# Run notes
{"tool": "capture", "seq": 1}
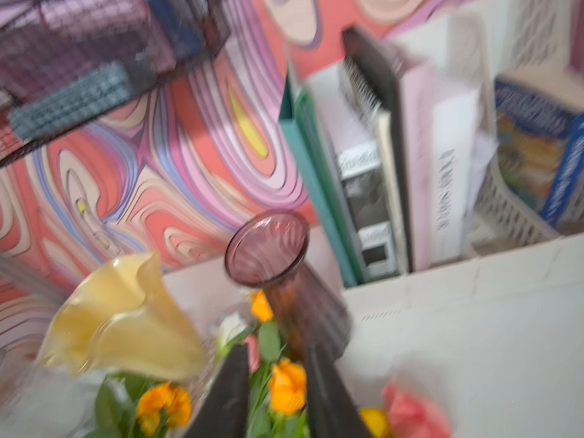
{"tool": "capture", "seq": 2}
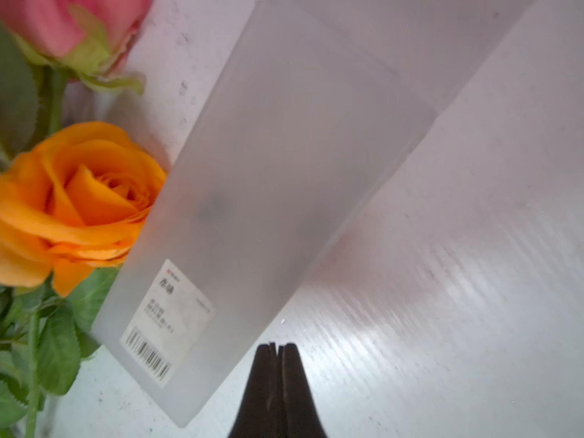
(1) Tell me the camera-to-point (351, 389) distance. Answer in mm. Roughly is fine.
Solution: Maybe 127 millimetres.
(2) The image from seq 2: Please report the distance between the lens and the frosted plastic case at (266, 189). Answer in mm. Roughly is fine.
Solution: Roughly 96 millimetres.
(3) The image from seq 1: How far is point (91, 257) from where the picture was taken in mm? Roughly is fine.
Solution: 652 millimetres from the camera.
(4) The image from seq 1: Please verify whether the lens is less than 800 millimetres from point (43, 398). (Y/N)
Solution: Y
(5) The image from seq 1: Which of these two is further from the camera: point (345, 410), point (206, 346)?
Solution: Point (206, 346) is deeper.
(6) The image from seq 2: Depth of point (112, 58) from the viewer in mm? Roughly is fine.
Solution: Roughly 113 millimetres from the viewpoint.
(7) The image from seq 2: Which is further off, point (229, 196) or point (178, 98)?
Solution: The more distant is point (178, 98).
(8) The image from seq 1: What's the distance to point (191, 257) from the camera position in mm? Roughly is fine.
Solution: It's 665 millimetres away.
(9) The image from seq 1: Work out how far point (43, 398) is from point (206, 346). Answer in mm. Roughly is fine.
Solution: I get 241 millimetres.
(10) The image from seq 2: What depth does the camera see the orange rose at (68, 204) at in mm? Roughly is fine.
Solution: The camera is 91 millimetres from the orange rose at (68, 204).
